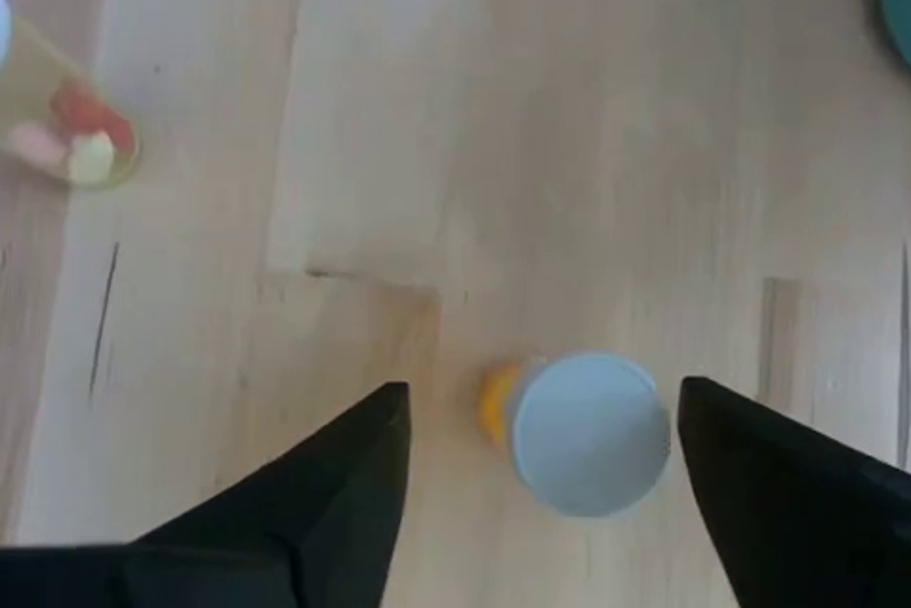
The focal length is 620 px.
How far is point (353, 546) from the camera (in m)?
0.073
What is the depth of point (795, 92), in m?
0.168
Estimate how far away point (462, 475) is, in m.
0.146
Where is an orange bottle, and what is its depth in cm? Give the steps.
Position in the image: (589, 433)
Edge pixels: (500, 447), (670, 424)
Span in pixels = √((670 - 500)² + (447 - 424)²) = 172 px
Physical span ≈ 2.7 cm
Depth = focal length × physical span / span in pixels = 620 × 2.7 / 172 = 9.7 cm
